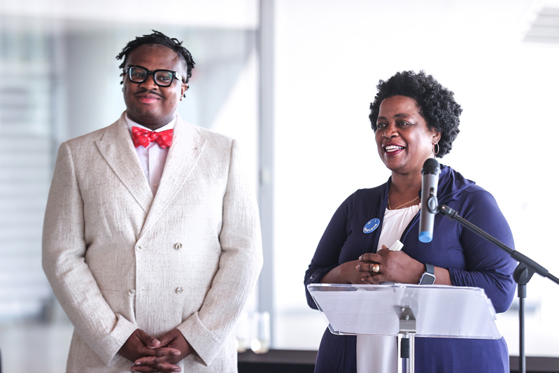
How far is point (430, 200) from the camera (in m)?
5.44
